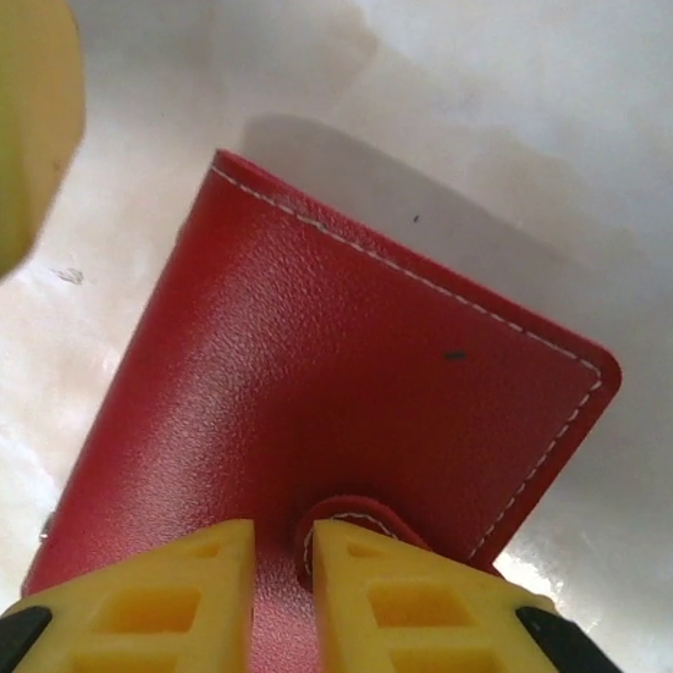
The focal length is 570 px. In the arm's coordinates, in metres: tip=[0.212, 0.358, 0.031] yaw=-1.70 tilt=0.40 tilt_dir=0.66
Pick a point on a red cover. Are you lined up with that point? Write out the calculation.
Red cover: pixel (312, 366)
Where the gripper would land: (302, 515)
Offset right in the image ≈ 0.001 m
Offset up in the image ≈ 0.027 m
Image right, in the arm's axes = (cos(yaw), sin(yaw)) = (cos(-1.70), sin(-1.70)) = (-0.129, -0.992)
Image up, in the arm's axes = (-sin(yaw), cos(yaw)) = (0.992, -0.129)
Move = offset right × image right + offset up × image up = 0.001 × (-0.129, -0.992) + 0.027 × (0.992, -0.129) = (0.027, -0.004) m
New position = tip + move = (0.212, 0.358) + (0.027, -0.004) = (0.239, 0.354) m
Distance to move = √(0.027² + (-0.004)²) = 0.027 m
Lined up (within 0.02 m)? 0.027 ≥ 0.02, so no
